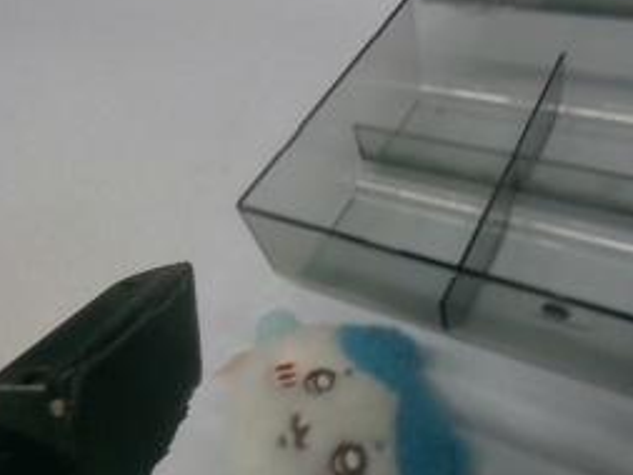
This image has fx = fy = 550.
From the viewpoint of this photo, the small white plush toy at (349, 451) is 118 mm away.
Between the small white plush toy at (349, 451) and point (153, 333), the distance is 61 mm.
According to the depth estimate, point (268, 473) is 120 mm from the camera.
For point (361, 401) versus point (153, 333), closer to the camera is point (153, 333).
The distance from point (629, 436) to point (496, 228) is 71 mm.
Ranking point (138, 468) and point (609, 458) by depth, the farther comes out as point (609, 458).
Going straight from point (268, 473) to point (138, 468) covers 52 mm.
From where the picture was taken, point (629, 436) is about 131 mm away.
